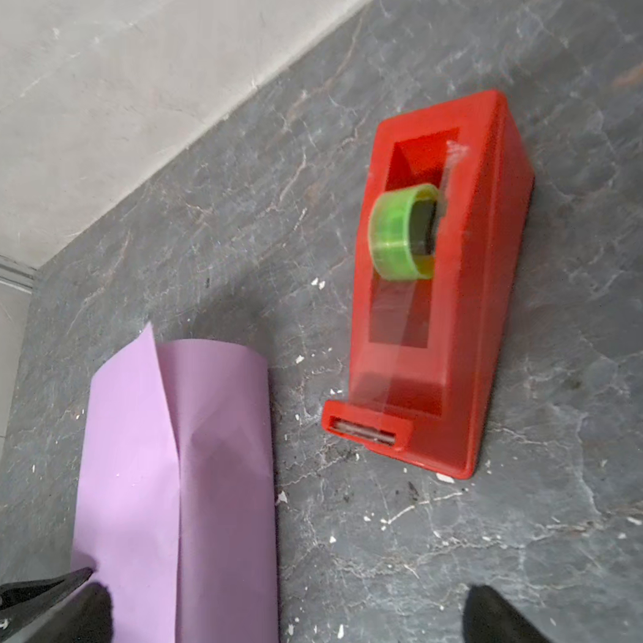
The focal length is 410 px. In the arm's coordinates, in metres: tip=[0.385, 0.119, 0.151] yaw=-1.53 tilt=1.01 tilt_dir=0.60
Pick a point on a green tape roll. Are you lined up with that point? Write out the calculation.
Green tape roll: pixel (402, 231)
Spot straight below the gripper: (474, 558)
Error right in the image ≈ 0.013 m (measured in the arm's xy plane; from this camera angle, the point appears left of the landing spot)
Error up in the image ≈ 0.122 m
Image right, in the arm's axes = (cos(yaw), sin(yaw)) = (cos(-1.53), sin(-1.53)) = (0.041, -0.999)
Image up, in the arm's axes = (-sin(yaw), cos(yaw)) = (0.999, 0.041)
Move = error right · image right + error up · image up = 0.013 · (0.041, -0.999) + 0.122 · (0.999, 0.041) = (0.122, -0.008) m
Target = tip + move = (0.385, 0.119) + (0.122, -0.008) = (0.507, 0.111) m
Length of the move = √(0.122² + (-0.008)²) = 0.122 m
Lined up (within 0.02 m)? 0.122 ≥ 0.02, so no
